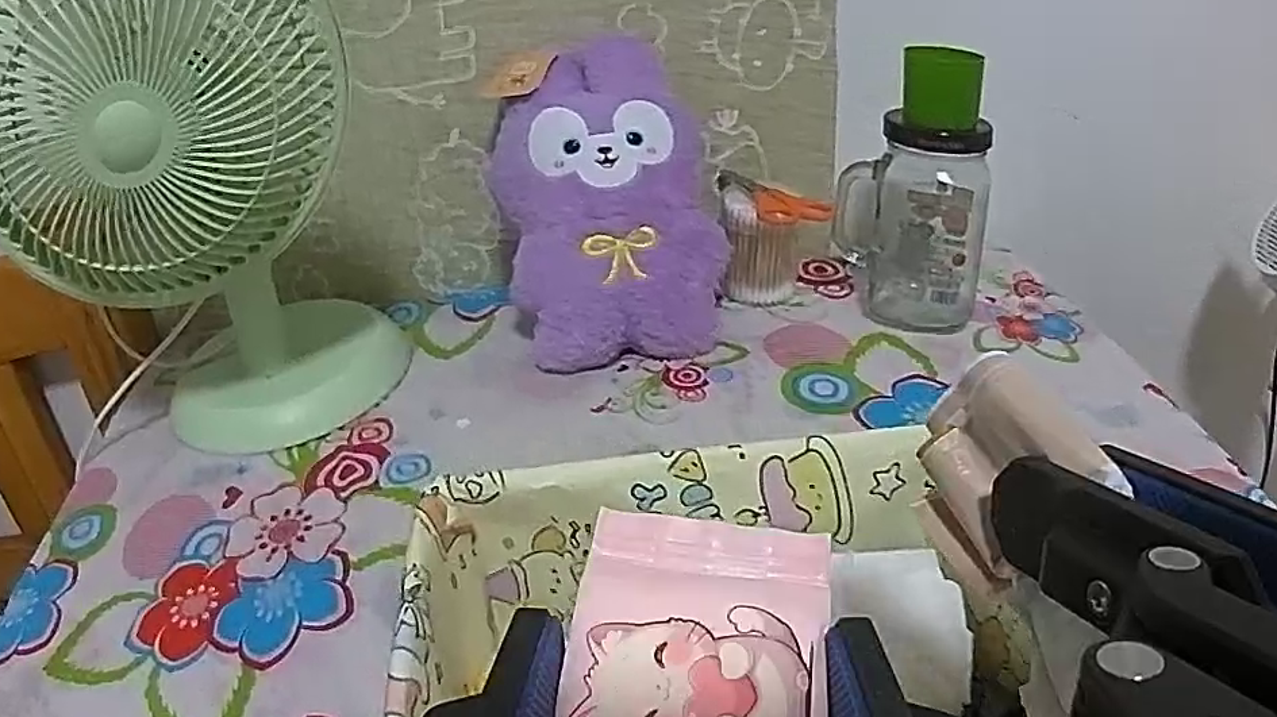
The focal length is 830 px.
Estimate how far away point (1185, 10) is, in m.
0.58
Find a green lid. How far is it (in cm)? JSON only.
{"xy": [943, 81], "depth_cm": 46.0}
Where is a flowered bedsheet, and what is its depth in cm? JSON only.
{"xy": [192, 659], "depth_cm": 32.0}
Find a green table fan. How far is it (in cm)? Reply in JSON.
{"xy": [147, 93], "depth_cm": 29.4}
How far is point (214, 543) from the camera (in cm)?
38.5
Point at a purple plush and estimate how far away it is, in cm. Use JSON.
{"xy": [620, 258], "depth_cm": 48.8}
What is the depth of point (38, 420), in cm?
56.6
